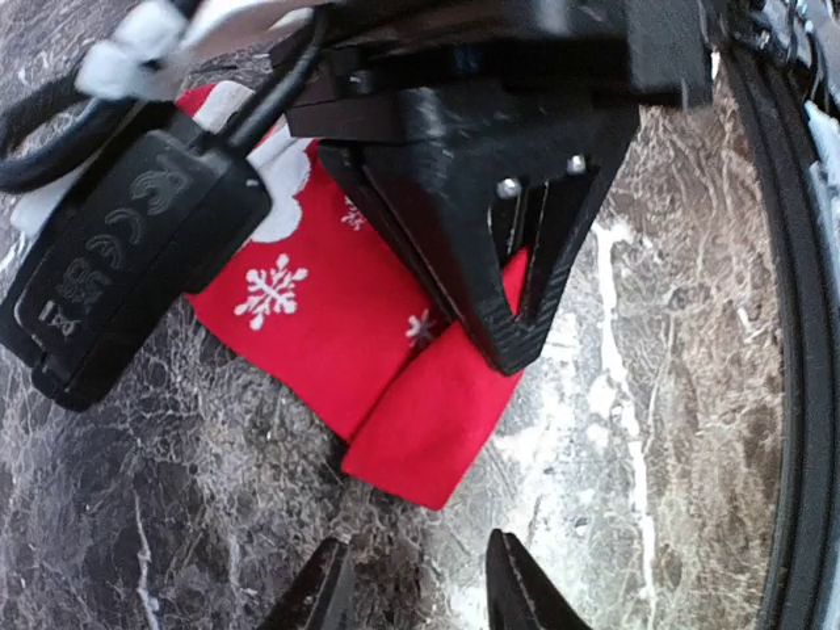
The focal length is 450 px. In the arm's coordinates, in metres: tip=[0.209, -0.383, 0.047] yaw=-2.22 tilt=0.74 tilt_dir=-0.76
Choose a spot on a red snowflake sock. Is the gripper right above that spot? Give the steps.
Red snowflake sock: at (316, 302)
Where the gripper would land: (408, 532)
Error right in the image ≈ -0.027 m
Error up in the image ≈ 0.069 m
Image right, in the arm's axes = (cos(yaw), sin(yaw)) = (cos(-2.22), sin(-2.22)) = (-0.605, -0.797)
Image up, in the arm's axes = (-sin(yaw), cos(yaw)) = (0.797, -0.605)
Move = error right × image right + error up × image up = -0.027 × (-0.605, -0.797) + 0.069 × (0.797, -0.605) = (0.071, -0.020) m
Target = tip + move = (0.209, -0.383) + (0.071, -0.020) = (0.280, -0.403) m
Length of the move = √(0.071² + (-0.020)²) = 0.074 m
Lined up (within 0.02 m)? 0.074 ≥ 0.02, so no
